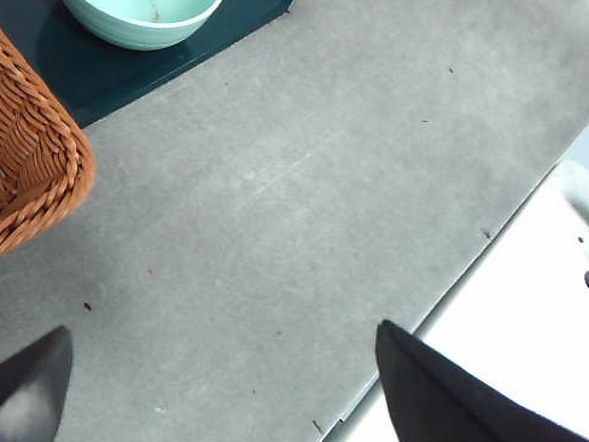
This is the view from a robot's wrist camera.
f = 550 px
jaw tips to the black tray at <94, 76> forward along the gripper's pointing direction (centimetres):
28.3
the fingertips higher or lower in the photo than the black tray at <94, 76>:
lower
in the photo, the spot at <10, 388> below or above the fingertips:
below
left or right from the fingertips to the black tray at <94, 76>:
left
